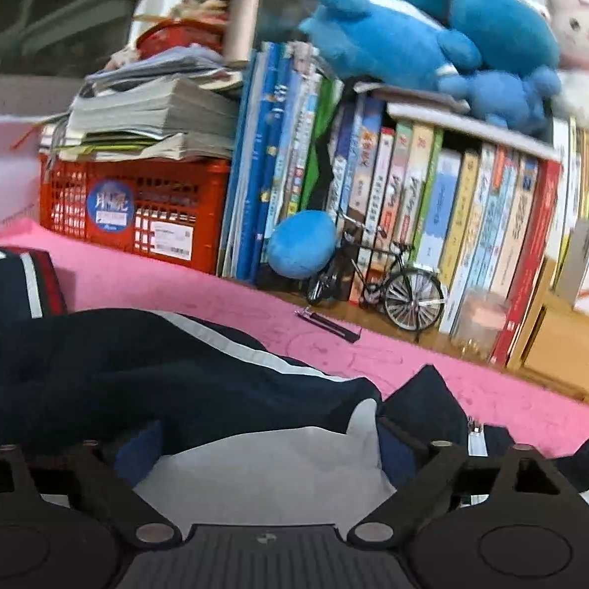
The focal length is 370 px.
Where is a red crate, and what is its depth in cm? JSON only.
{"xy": [149, 208], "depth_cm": 44.1}
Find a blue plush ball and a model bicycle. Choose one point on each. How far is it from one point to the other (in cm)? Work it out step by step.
Blue plush ball: at (301, 247), depth ≈ 36.2 cm
Model bicycle: at (409, 294), depth ≈ 36.9 cm
Difference in the image plane ≈ 12.3 cm
Depth difference = 36.9 − 36.2 = 0.7 cm
Straight-line distance = √(difference in the image plane² + depth difference²) = √(12.3² + 0.7²) = 12.3 cm
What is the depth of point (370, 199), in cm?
37.9
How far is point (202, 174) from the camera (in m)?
0.392
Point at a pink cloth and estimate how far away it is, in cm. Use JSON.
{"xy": [96, 276], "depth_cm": 38.3}
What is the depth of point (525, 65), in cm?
25.2
